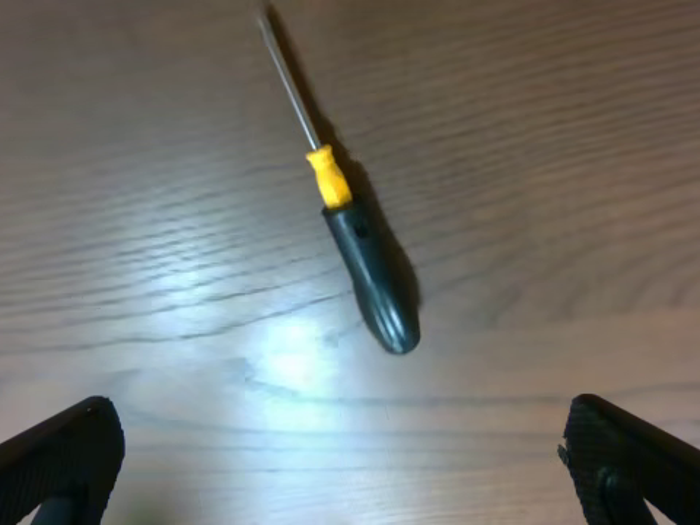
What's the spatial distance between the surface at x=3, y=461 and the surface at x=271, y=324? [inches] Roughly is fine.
6
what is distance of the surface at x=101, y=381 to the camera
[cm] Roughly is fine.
24
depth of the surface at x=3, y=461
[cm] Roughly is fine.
6
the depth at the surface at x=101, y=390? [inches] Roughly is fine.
9
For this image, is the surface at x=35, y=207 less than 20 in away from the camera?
Yes
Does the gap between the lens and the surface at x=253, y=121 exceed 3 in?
Yes
